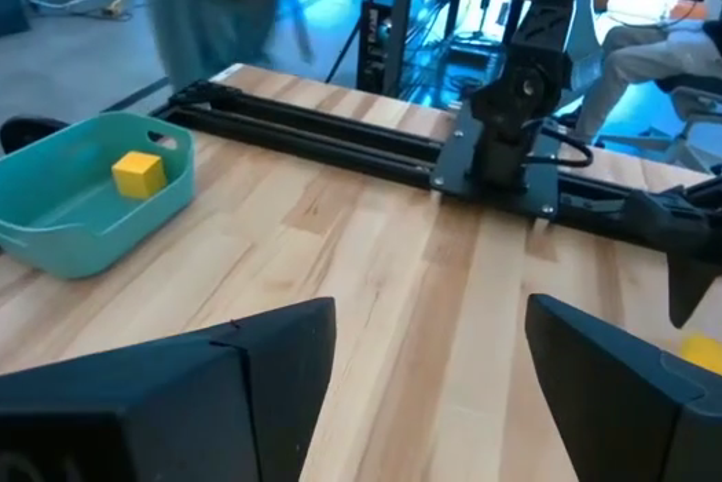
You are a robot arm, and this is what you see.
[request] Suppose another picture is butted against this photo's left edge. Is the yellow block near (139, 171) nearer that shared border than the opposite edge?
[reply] Yes
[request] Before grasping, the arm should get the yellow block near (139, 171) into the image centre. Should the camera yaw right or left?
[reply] Left
